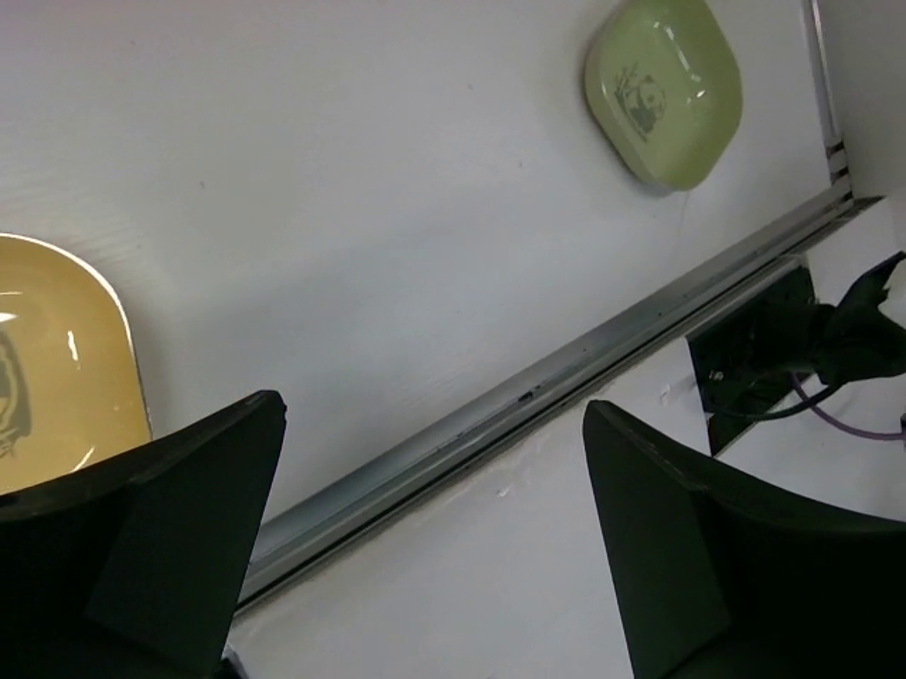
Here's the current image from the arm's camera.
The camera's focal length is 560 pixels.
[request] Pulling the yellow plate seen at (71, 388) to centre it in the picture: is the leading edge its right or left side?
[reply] Right
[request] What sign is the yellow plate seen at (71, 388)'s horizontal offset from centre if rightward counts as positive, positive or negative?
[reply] Negative
